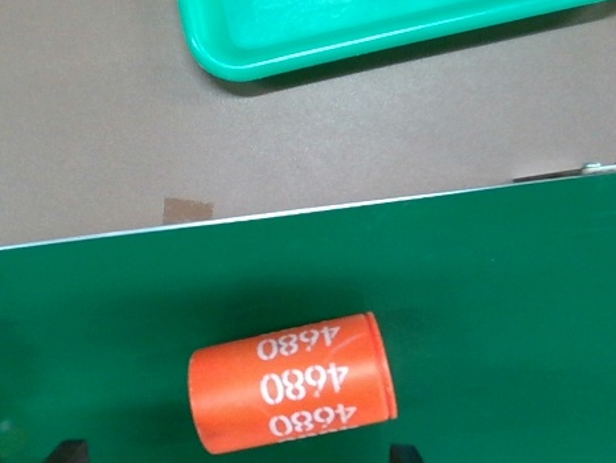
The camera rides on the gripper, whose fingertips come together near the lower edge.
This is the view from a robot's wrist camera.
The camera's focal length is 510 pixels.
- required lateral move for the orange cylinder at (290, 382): Right
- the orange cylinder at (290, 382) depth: 19 cm
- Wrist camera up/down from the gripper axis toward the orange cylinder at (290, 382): Up
